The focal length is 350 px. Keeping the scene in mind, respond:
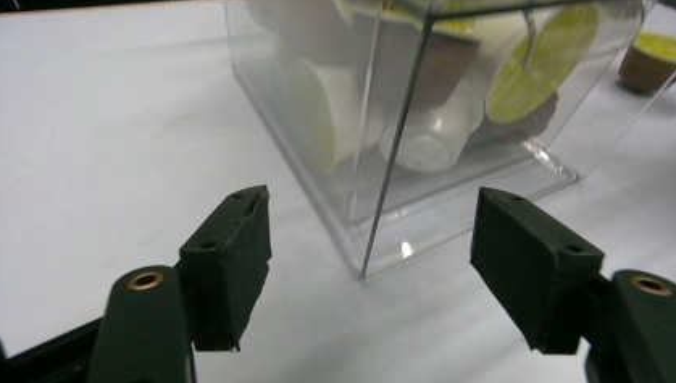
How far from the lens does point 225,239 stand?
0.240ft

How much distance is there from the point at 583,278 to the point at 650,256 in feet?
0.83

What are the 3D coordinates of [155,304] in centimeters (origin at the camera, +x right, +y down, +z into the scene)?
(-3.2, 2.0, 6.2)

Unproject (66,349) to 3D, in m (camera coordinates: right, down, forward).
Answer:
(-0.047, 0.028, 0.061)

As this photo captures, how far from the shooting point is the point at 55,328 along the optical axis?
15.9cm

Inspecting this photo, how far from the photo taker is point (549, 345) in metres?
0.07

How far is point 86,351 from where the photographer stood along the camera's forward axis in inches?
2.49

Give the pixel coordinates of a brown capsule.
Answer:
[652,62]

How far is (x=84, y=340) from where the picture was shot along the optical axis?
0.206 ft

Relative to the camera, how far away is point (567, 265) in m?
0.07

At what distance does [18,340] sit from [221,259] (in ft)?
0.51

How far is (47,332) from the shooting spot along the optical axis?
15.8 centimetres

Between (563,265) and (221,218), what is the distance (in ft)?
0.24

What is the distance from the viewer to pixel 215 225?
0.08m
